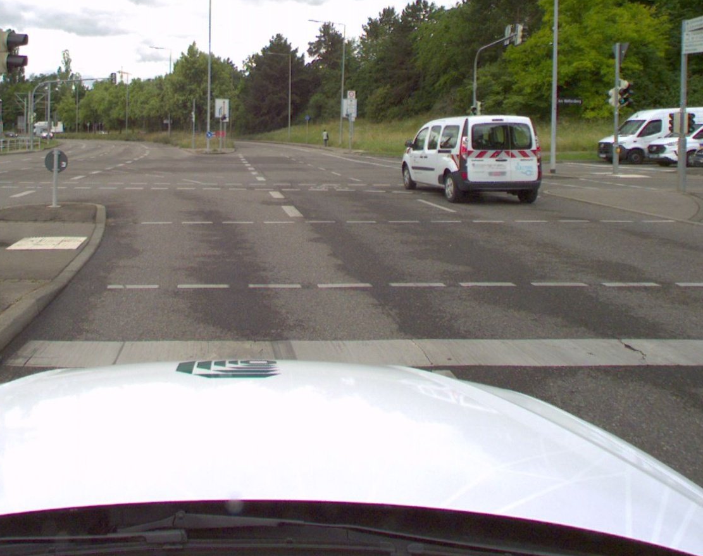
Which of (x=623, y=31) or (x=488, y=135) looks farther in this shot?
(x=623, y=31)

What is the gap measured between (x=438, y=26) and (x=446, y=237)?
57258mm

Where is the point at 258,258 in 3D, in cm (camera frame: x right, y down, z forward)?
(-113, -21, 735)

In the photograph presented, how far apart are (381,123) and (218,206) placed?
60984 millimetres

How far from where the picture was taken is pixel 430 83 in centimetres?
6726

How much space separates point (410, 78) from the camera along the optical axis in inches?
2852

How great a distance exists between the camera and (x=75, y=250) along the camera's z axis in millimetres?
7219

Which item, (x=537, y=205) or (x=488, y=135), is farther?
(x=488, y=135)

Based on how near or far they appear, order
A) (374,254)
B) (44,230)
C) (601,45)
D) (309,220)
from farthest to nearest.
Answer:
(601,45) → (309,220) → (44,230) → (374,254)

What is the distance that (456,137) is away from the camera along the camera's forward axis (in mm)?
14162

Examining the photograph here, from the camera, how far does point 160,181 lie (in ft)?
58.2

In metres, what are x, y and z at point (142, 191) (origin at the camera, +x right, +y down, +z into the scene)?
(-5.21, -1.98, 14.61)

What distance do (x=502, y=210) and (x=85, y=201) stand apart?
8310mm

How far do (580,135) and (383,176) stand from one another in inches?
969

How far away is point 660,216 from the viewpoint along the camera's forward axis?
39.0ft

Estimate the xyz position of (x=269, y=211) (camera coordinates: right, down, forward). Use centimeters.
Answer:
(-157, -118, 1146)

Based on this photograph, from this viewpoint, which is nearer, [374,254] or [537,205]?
[374,254]

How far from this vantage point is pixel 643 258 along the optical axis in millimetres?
8088

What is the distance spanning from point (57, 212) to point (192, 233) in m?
2.94

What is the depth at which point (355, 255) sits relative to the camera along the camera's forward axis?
7.70 meters

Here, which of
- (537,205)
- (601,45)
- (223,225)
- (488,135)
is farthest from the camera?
(601,45)

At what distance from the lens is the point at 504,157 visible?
12.4 meters

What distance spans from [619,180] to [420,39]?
1998 inches
